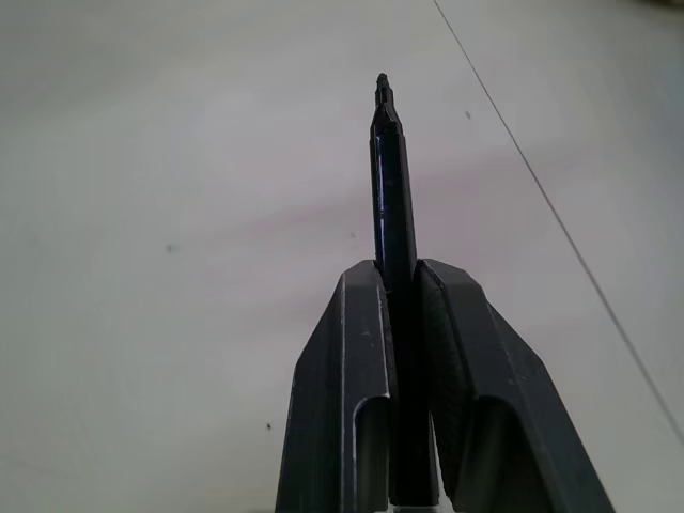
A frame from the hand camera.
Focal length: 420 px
Question: Could you work out the distance between the spot at (297,377) and the marker seen at (392,182)?
A. 3.1 centimetres
B. 5.4 centimetres
Answer: B

Question: Depth of the spot at (376,273) from the viewer?
A. 8.8 centimetres
B. 23.3 centimetres
C. 14.3 centimetres
D. 5.4 centimetres
Answer: A

Question: Estimate the distance from the camera to the spot at (297,377).
A. 4.0 centimetres
B. 6.5 centimetres
C. 10.5 centimetres
D. 17.0 centimetres
Answer: B

Question: For this image, determine the depth of the spot at (580,275).
A. 34.8 centimetres
B. 15.8 centimetres
C. 23.4 centimetres
Answer: C

Question: Where along the depth axis is the marker seen at (392,182), counting from the camera?
A. 18.7 centimetres
B. 35.0 centimetres
C. 10.0 centimetres
Answer: C

Question: Tell me how far into the scene the spot at (482,342) sits, measured from the camera.
A. 13.0 centimetres
B. 6.4 centimetres
Answer: B

